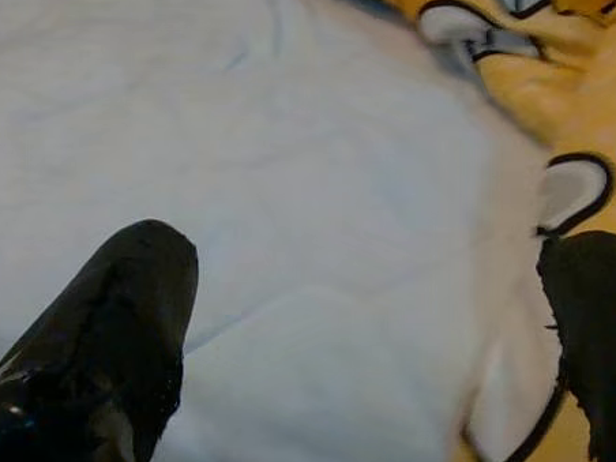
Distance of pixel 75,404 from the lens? I'd estimate 6.3 cm.
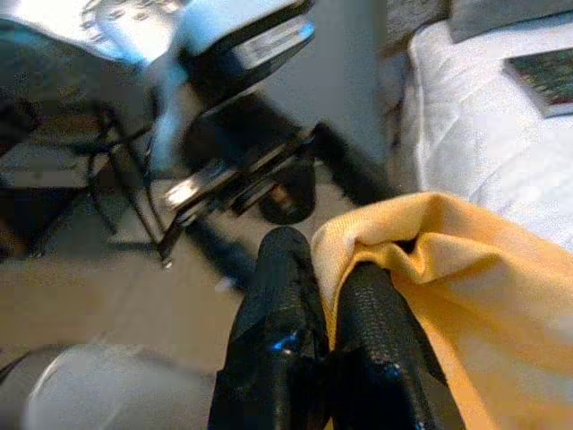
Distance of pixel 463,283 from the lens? I'd estimate 8.2 cm.
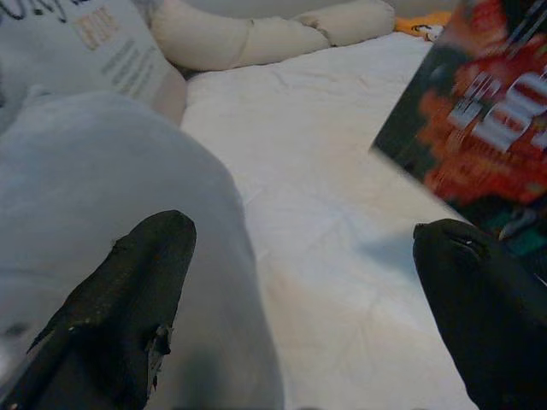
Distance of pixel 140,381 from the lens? I'd estimate 7.0 cm.
